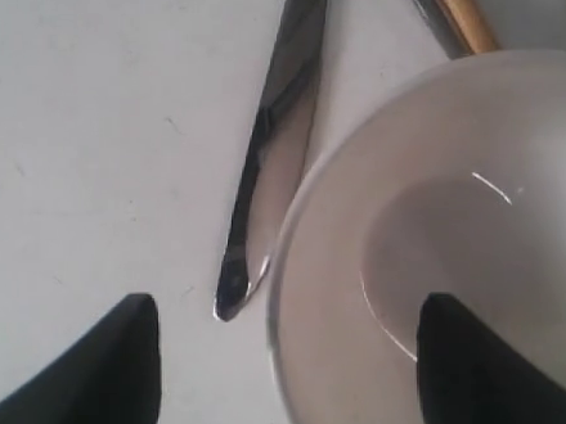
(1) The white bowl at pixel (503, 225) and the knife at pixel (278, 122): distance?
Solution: Approximately 7.2 cm
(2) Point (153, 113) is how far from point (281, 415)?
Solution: Approximately 9.7 cm
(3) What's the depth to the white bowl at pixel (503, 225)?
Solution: Approximately 18.4 cm
